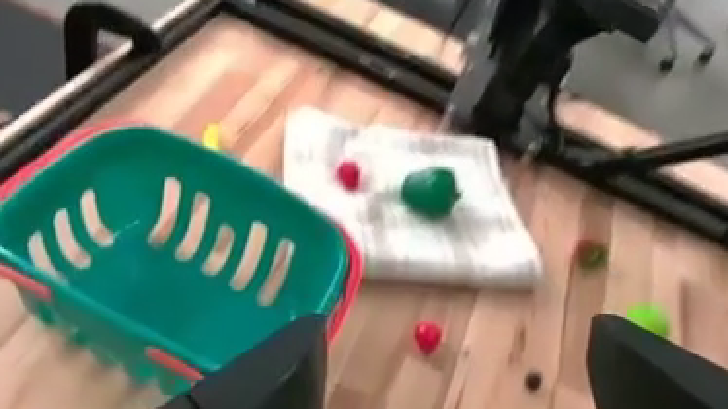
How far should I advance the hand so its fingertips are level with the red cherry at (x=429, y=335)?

Looking down the gripper's axis, the fingertips are behind the red cherry at (x=429, y=335) by 0.389m.

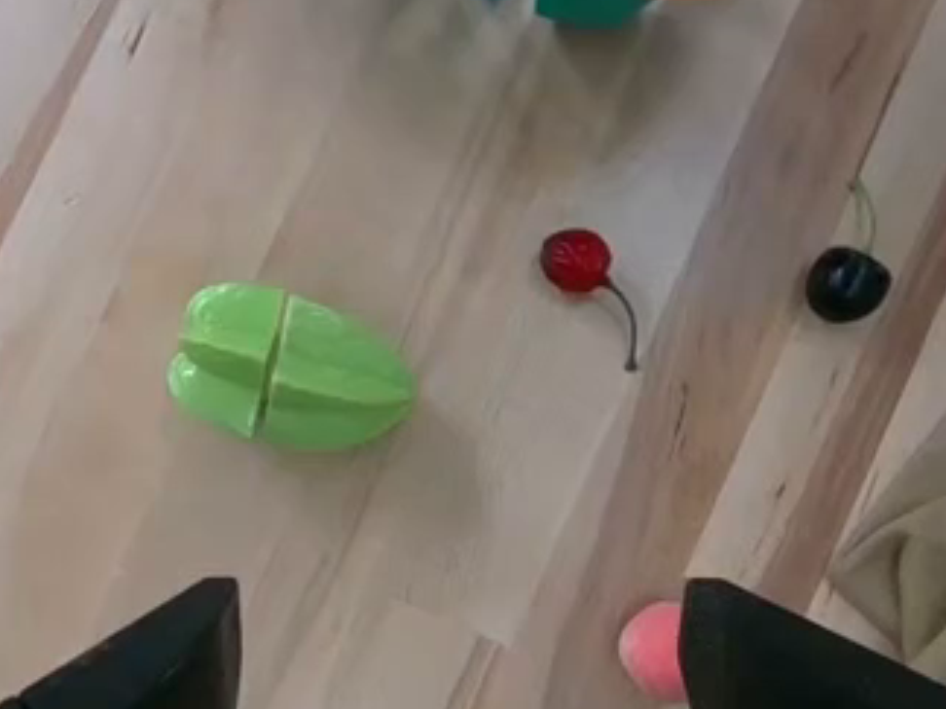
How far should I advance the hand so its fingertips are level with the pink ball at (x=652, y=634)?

Looking down the gripper's axis, the fingertips are behind the pink ball at (x=652, y=634) by 0.173m.

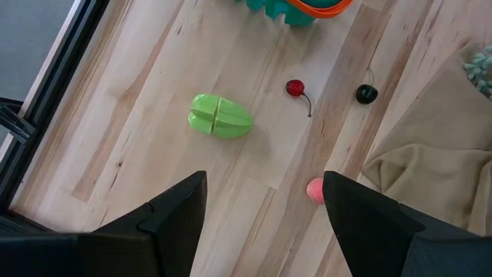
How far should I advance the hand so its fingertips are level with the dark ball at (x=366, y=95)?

Looking down the gripper's axis, the fingertips are behind the dark ball at (x=366, y=95) by 0.217m.

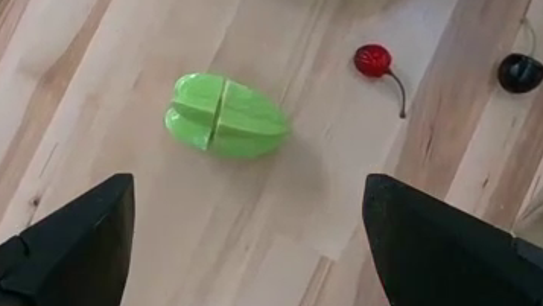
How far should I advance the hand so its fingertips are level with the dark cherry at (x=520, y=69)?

Looking down the gripper's axis, the fingertips are behind the dark cherry at (x=520, y=69) by 0.205m.

